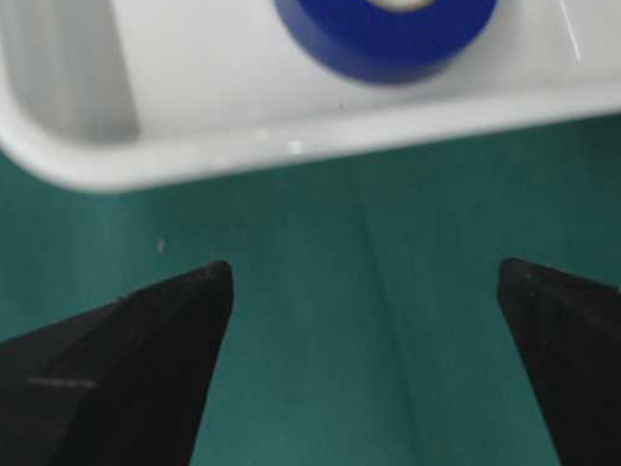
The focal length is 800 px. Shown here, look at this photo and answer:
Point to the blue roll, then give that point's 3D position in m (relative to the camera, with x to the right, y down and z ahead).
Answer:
[386,3], at (0.025, -0.077, 0.268)

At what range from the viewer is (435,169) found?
27.2cm

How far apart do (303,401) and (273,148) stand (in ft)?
0.259

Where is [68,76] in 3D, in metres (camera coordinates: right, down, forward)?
(-0.074, -0.048, 0.246)

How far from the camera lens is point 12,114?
0.667ft

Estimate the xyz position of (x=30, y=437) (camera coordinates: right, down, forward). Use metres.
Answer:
(-0.026, 0.019, 0.074)

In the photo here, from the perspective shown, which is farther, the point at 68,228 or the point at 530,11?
the point at 530,11

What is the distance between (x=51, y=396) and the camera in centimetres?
8.1

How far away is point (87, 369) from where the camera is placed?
0.088 m

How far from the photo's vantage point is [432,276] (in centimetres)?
26.2

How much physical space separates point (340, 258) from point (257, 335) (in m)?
0.036

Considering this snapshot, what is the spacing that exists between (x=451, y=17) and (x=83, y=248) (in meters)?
0.138

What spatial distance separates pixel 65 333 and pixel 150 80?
166 millimetres

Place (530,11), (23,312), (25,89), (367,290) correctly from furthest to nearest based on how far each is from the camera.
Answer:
1. (530,11)
2. (367,290)
3. (23,312)
4. (25,89)

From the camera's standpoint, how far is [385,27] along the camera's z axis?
0.255 m

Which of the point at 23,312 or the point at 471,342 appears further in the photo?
the point at 471,342

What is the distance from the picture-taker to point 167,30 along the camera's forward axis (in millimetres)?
259

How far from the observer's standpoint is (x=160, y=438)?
4.73 inches
